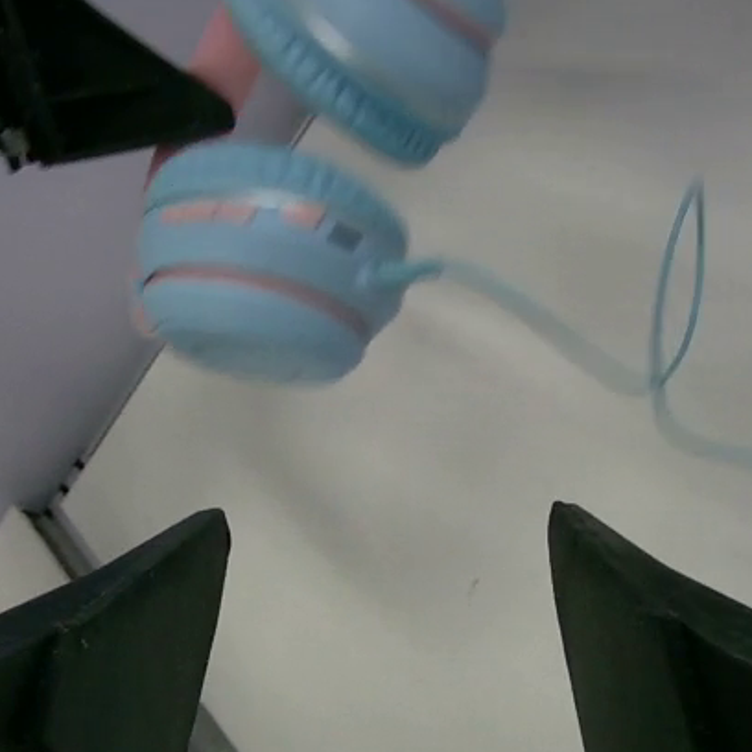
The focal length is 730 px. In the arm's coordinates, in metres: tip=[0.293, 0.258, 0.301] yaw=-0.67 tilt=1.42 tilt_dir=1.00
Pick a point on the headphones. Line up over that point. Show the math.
Headphones: at (275, 270)
Where the gripper would land: (701, 703)
Gap right in the picture ≈ -0.034 m
Gap up in the picture ≈ 0.079 m
Picture right, in the arm's axes = (cos(yaw), sin(yaw)) = (cos(-0.67), sin(-0.67)) = (0.784, -0.621)
Picture up, in the arm's axes = (-sin(yaw), cos(yaw)) = (0.621, 0.784)
Move = gap right * picture right + gap up * picture up = -0.034 * (0.784, -0.621) + 0.079 * (0.621, 0.784) = (0.022, 0.083) m
Goal = tip + move = (0.293, 0.258) + (0.022, 0.083) = (0.315, 0.341) m
Distance to move = sqrt(0.022^2 + 0.083^2) = 0.086 m
Lined up already (within 0.02 m)? 0.086 >= 0.02, so no
